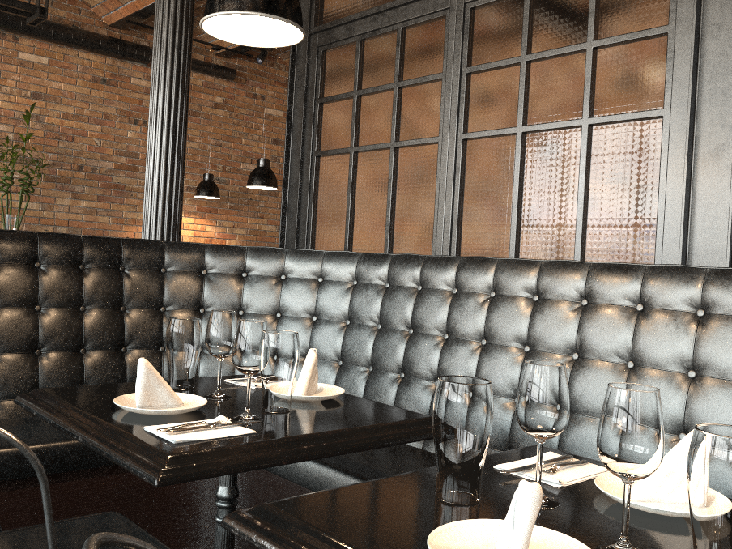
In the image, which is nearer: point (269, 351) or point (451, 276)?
point (269, 351)

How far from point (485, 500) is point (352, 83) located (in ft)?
9.82

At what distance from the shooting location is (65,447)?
240cm

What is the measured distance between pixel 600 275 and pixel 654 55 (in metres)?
0.94

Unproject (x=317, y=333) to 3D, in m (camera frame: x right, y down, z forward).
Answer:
(-0.21, 0.25, 3.12)

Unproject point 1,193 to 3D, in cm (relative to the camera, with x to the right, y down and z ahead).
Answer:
(-350, -78, 683)

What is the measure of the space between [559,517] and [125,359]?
2.27 m

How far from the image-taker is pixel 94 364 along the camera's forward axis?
115 inches

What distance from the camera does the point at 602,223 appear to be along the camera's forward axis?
277 centimetres

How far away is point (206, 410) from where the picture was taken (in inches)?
72.3

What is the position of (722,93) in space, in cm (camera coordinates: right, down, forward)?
(121, -61, 244)

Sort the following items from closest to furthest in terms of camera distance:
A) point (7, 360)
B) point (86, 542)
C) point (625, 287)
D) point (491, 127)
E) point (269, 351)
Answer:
point (86, 542)
point (269, 351)
point (625, 287)
point (7, 360)
point (491, 127)

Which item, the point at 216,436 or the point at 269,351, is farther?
the point at 269,351

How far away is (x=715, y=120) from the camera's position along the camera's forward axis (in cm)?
246

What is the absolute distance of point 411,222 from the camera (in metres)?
3.51

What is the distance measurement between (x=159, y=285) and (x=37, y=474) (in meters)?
1.83

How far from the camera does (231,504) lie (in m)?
1.95

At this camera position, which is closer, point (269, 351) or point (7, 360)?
point (269, 351)

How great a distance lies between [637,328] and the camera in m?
2.14

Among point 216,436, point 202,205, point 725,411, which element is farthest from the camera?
point 202,205

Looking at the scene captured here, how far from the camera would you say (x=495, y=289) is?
2563mm

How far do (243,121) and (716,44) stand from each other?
6.79 meters

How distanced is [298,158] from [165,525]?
224cm
